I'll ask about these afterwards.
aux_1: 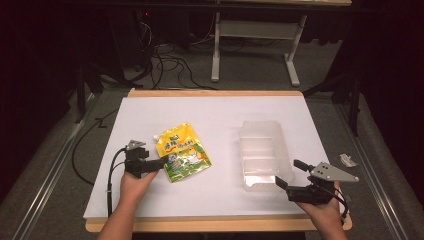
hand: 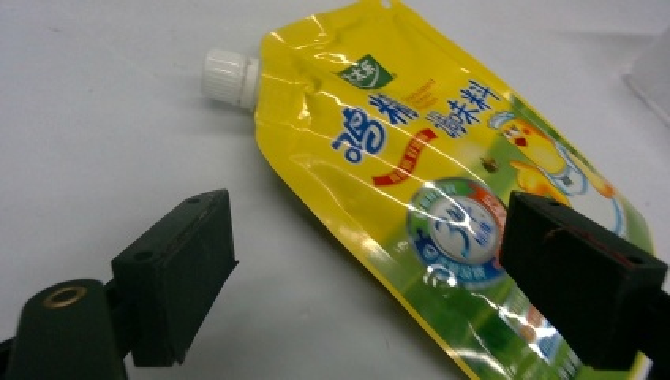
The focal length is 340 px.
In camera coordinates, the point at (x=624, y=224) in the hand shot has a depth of 16 centimetres.
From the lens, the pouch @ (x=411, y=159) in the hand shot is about 14 centimetres away.
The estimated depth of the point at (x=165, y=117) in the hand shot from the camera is 14 centimetres.
